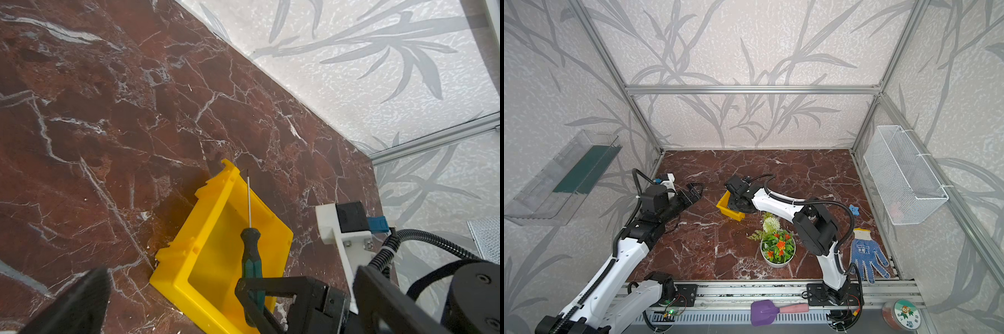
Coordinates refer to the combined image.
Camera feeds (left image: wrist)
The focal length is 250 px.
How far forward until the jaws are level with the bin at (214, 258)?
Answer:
Looks like 17.7 cm.
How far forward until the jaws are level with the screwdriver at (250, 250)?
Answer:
Looks like 14.7 cm.
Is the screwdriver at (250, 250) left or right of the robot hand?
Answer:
Should be right.
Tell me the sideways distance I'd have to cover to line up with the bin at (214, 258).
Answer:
Maybe 1.9 cm to the left.
